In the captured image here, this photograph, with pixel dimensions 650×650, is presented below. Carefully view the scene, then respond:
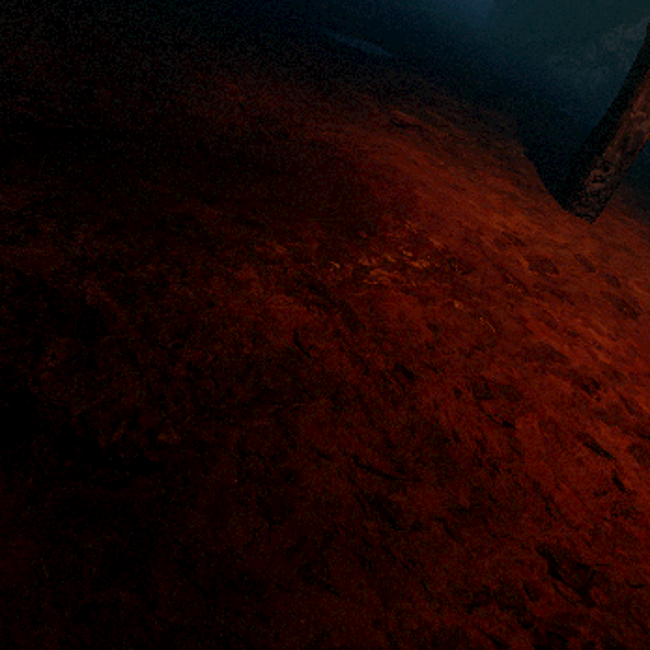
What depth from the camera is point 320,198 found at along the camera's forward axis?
2.64 m

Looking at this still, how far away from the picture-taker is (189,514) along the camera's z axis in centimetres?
126

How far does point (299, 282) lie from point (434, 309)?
1.82 feet

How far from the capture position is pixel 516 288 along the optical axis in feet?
8.97

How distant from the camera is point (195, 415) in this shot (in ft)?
4.82

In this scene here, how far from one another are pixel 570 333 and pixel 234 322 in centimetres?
155

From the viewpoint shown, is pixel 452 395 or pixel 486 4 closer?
pixel 452 395

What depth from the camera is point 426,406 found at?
1850 mm

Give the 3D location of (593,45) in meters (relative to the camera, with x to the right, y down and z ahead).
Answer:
(5.30, -5.52, 10.93)

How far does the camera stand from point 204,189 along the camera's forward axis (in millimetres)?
2369

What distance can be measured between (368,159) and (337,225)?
813mm

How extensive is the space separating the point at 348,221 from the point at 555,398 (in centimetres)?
109

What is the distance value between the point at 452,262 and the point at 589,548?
1343 mm

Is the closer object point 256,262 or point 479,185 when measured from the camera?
point 256,262

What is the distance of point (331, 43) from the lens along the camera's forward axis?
19.6 ft

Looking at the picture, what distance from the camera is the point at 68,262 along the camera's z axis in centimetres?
172

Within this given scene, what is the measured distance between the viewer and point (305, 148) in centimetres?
300

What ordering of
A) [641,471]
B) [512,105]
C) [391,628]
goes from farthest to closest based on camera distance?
[512,105], [641,471], [391,628]

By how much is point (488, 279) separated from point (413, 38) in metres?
7.41

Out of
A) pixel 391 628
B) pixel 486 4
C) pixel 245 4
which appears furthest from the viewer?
pixel 486 4

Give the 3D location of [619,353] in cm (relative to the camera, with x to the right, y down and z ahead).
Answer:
(130, 12, 263)

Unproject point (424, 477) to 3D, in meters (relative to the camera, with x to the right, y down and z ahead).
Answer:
(0.26, 0.38, 1.61)

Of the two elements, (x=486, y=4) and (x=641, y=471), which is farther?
(x=486, y=4)
